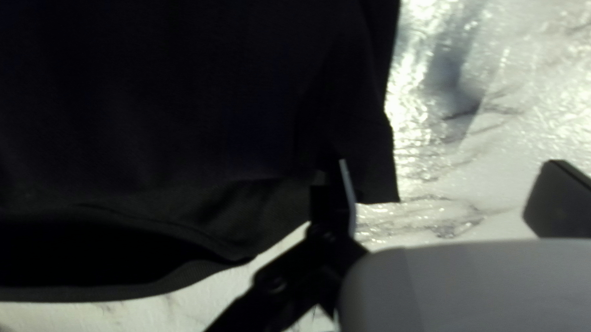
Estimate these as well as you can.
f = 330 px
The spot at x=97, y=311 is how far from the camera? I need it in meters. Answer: 0.213 meters
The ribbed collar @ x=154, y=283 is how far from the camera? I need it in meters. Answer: 0.163 meters
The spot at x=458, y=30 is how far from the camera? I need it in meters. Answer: 0.135 meters
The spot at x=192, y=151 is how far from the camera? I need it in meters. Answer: 0.129 meters
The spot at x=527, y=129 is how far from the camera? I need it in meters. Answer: 0.175 meters
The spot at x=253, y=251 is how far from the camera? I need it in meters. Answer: 0.171 meters
